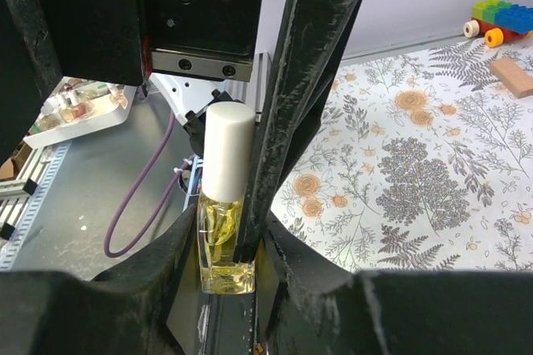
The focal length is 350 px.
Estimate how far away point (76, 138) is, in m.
0.809
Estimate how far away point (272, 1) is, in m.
0.664
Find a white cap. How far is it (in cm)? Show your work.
Pixel: (229, 116)
Edges: (225, 201), (231, 102)
Span in pixels = √((231 − 225)² + (201 − 102)²) = 99 px
Real span ≈ 3.2 cm
Depth = focal length × real span / span in pixels = 350 × 3.2 / 99 = 11.3 cm
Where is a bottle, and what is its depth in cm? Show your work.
Pixel: (227, 277)
Edges: (225, 294), (226, 102)
Span in pixels = √((226 − 225)² + (294 − 102)²) = 192 px
Real span ≈ 6.6 cm
Depth = focal length × real span / span in pixels = 350 × 6.6 / 192 = 12.0 cm
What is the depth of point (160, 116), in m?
0.748
